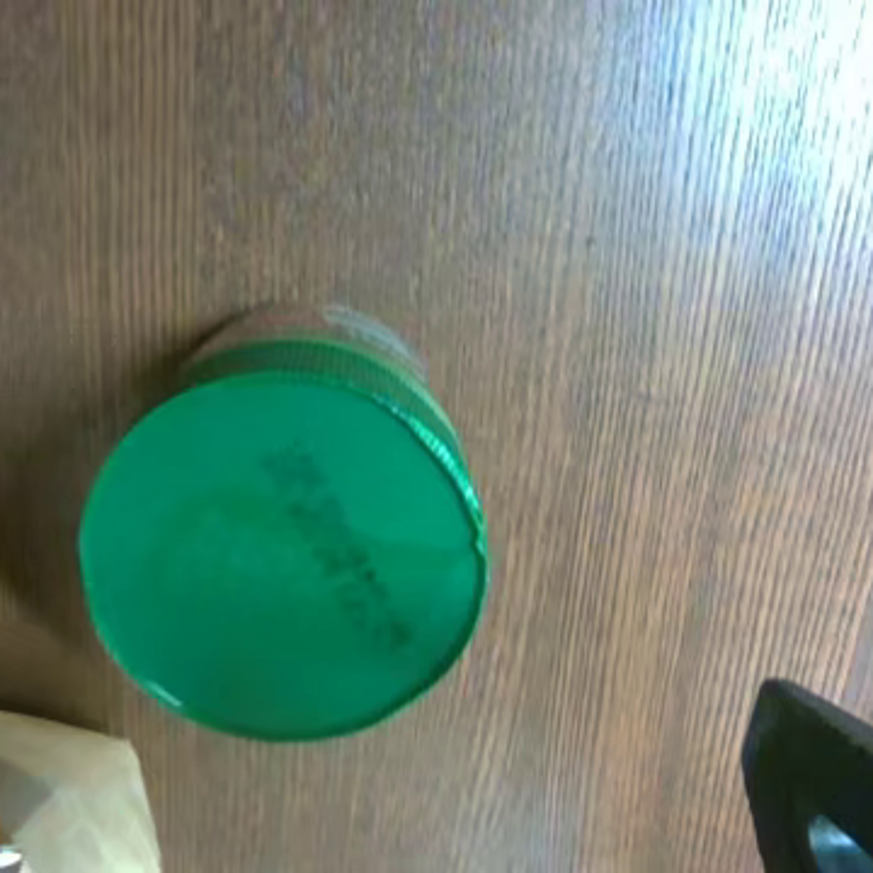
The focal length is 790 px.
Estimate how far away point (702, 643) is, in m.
0.225
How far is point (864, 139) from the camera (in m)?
0.185
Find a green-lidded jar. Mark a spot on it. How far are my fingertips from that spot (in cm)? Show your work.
Where the fingertips would meet: at (343, 723), depth ≈ 9.5 cm
Green-lidded jar: at (284, 534), depth ≈ 12.5 cm
Ahead = object depth − fingertip depth = 12.5 − 9.5 = 3.0 cm
Right of the fingertips ≈ -0.9 cm
Down from the fingertips ≈ -1.9 cm
Distance = √(ahead² + right² + down²) = √(3.0² + (-0.9)² + (-1.9)²) = 3.7 cm
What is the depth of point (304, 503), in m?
0.123
